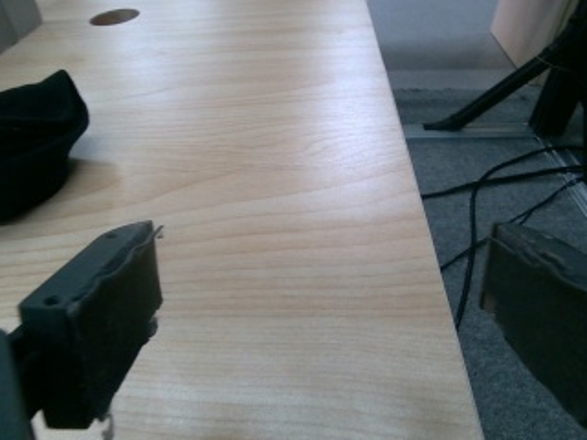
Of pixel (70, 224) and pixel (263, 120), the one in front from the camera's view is pixel (70, 224).
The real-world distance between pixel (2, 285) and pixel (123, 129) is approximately 11.5 cm.
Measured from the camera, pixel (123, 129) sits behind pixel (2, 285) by 8.0 cm.
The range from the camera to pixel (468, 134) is 119.2 cm.
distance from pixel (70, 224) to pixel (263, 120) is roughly 11.7 cm
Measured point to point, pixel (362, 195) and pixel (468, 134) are 114.8 cm apart.
